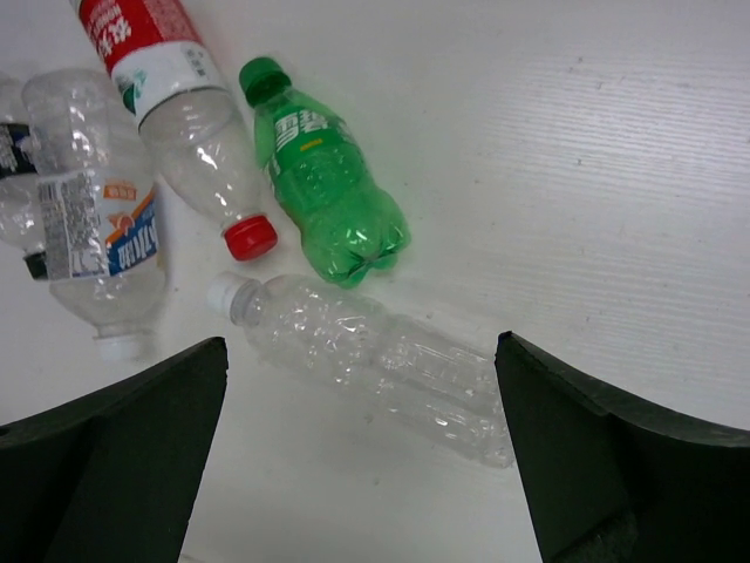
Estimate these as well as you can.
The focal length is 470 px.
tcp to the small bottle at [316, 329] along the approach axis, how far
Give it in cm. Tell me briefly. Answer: The small bottle at [316, 329] is 10.5 centimetres ahead.
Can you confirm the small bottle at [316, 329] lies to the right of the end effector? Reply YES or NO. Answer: NO
